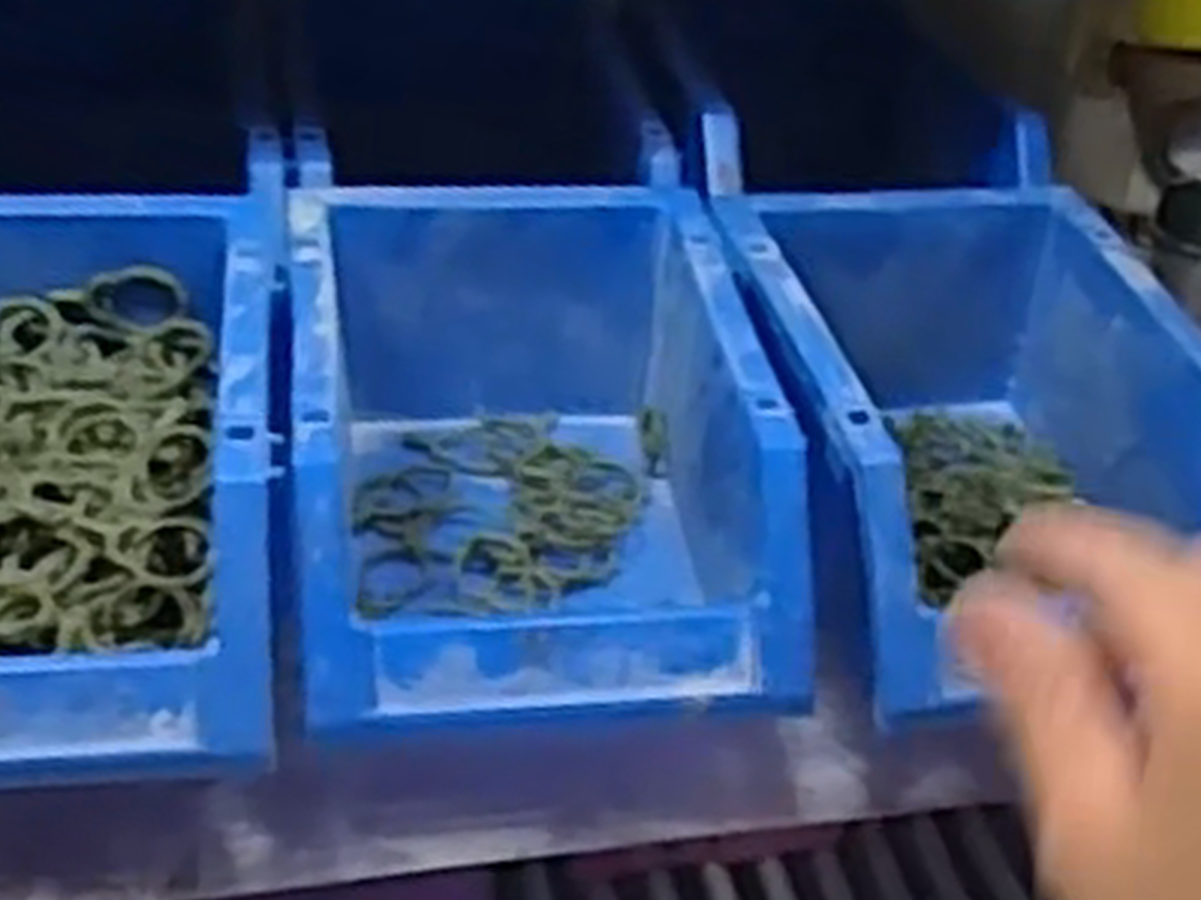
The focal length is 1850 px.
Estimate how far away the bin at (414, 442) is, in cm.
50.1
